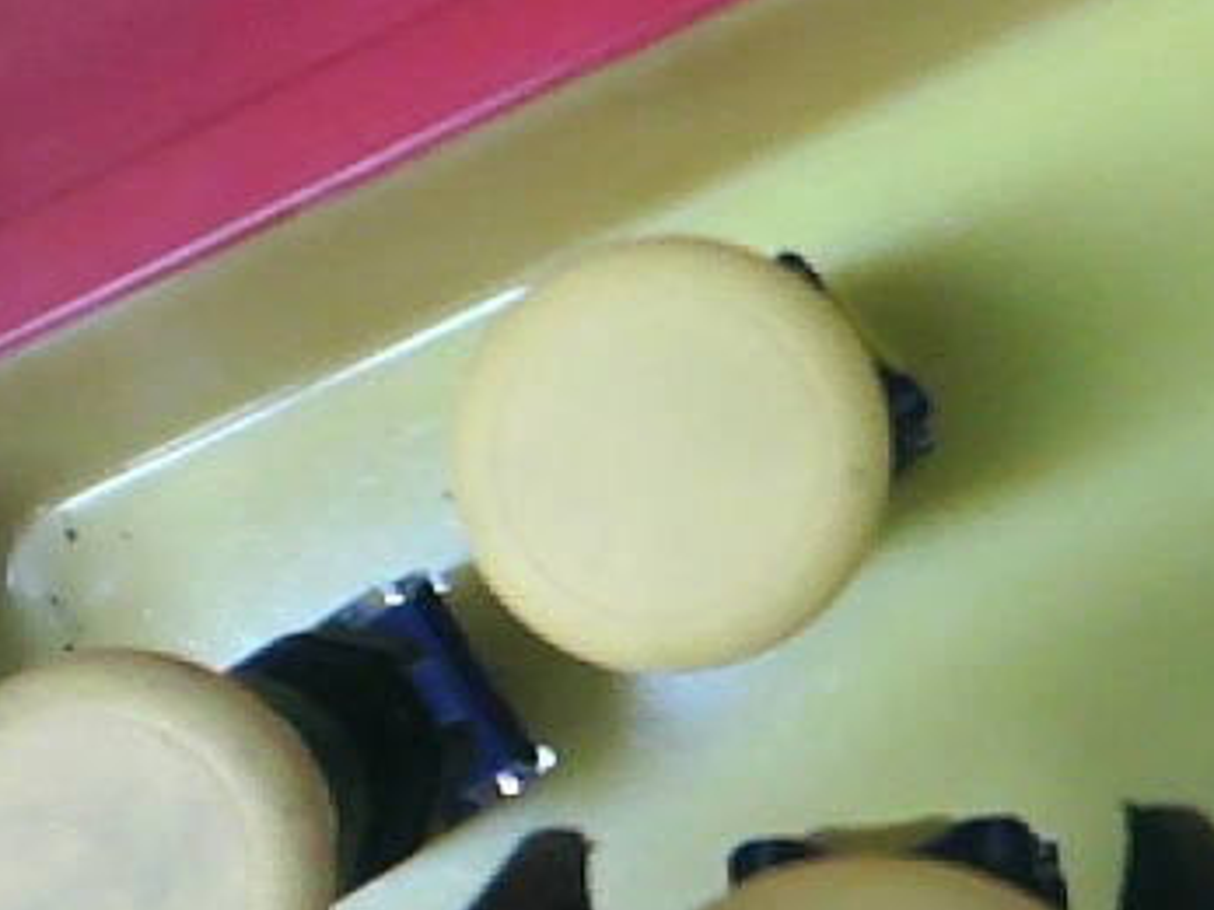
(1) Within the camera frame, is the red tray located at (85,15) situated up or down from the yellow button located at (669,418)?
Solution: up
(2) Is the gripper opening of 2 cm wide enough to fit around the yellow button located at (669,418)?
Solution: no
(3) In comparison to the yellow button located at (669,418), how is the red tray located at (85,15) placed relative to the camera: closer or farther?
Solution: farther
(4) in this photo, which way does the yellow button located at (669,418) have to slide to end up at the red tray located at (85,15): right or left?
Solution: left
